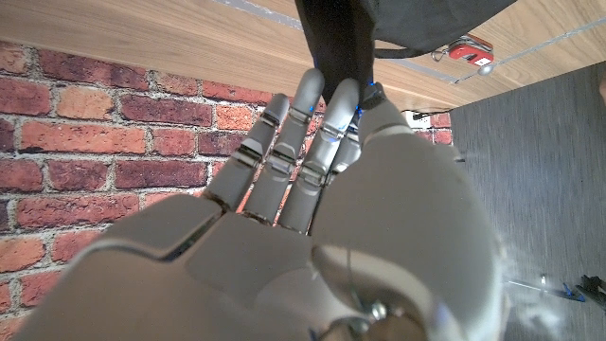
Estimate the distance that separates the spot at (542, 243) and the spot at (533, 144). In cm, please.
approx 60.2 cm

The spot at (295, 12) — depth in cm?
About 33.1 cm from the camera.

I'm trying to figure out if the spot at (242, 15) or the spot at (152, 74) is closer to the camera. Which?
Going with the spot at (242, 15).

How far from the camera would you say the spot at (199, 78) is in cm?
Roughly 51.3 cm.

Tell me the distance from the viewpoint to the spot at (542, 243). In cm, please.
The spot at (542, 243) sits about 136.6 cm away.

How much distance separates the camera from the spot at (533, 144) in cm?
139.7 cm from the camera.

